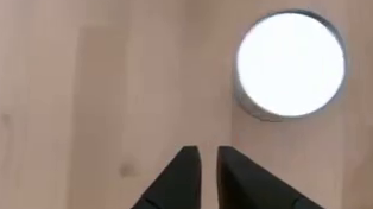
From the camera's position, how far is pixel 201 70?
33.5cm

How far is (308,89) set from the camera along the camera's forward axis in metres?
0.232

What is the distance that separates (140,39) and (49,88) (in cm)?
9.5

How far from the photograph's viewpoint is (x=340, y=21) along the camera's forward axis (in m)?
0.326

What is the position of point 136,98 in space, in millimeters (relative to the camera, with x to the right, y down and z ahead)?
(-44, -5, 339)

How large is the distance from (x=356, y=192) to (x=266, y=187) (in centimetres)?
27.7

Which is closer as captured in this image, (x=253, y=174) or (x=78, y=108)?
(x=253, y=174)

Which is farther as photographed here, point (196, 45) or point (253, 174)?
point (196, 45)

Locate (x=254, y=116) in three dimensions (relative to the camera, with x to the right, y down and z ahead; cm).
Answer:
(5.7, 1.0, 32.9)

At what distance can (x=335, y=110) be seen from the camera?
12.75 inches

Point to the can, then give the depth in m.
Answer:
(291, 63), 0.233 m

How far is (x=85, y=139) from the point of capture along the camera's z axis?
34.2cm

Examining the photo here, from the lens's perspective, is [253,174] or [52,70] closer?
[253,174]

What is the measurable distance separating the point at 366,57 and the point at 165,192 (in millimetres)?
298

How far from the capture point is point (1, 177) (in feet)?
1.139

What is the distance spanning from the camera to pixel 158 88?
1.107ft

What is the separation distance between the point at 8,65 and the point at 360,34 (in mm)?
313

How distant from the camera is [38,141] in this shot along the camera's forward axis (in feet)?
1.133
